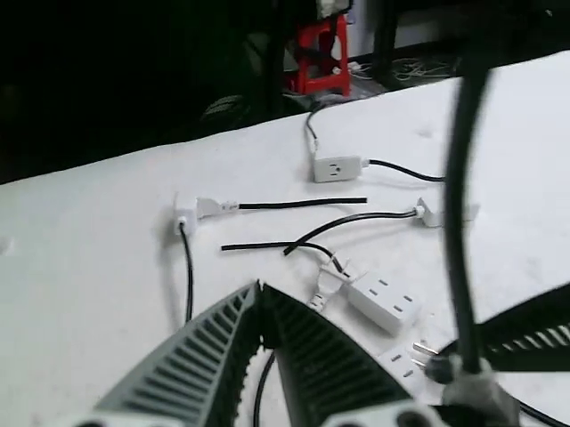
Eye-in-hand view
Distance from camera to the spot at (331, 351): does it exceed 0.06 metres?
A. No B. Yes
B
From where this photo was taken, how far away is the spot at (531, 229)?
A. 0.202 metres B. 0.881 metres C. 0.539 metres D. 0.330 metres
D
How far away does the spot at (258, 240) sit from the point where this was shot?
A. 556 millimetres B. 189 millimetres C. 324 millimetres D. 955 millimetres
C
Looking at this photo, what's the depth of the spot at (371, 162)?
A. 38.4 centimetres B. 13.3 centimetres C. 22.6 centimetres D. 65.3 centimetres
A
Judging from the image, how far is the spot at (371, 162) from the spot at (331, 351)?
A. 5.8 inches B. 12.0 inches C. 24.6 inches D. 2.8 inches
B
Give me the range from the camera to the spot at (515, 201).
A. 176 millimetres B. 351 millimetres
B
